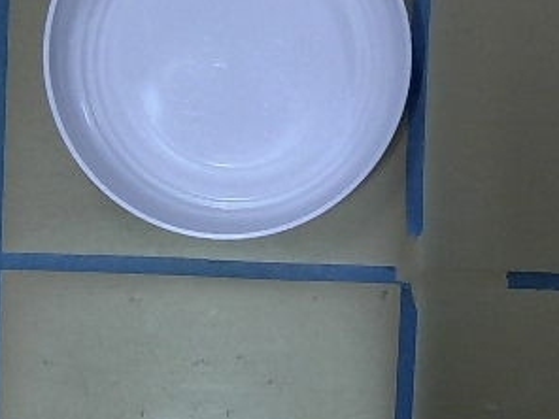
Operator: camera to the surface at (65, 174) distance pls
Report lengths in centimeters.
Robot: About 52.3 cm from the camera.
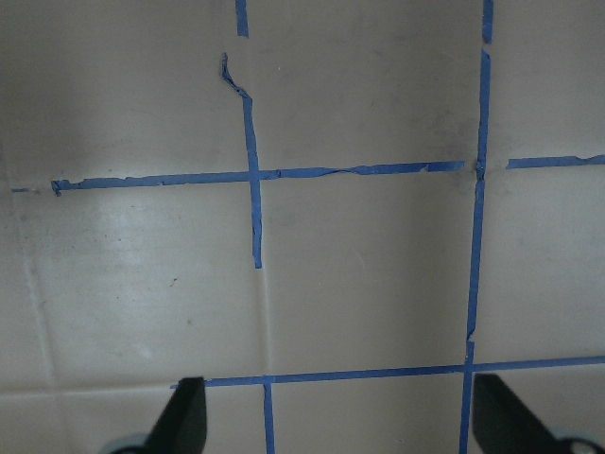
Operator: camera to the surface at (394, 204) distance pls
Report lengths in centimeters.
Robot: About 46.7 cm from the camera.
